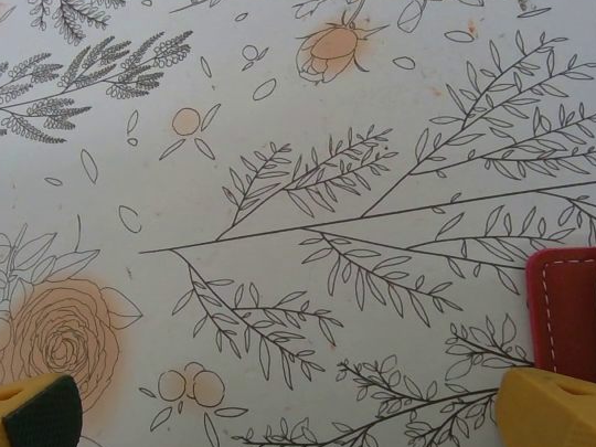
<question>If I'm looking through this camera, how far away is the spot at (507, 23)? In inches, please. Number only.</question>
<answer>4.6</answer>
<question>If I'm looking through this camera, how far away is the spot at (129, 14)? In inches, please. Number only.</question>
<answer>5.8</answer>
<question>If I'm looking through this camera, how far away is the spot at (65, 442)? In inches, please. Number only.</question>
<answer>3.4</answer>
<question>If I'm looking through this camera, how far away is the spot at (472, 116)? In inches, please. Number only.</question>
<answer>4.5</answer>
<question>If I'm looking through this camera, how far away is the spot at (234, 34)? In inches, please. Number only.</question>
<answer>5.3</answer>
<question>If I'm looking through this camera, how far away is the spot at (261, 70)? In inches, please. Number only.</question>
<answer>5.1</answer>
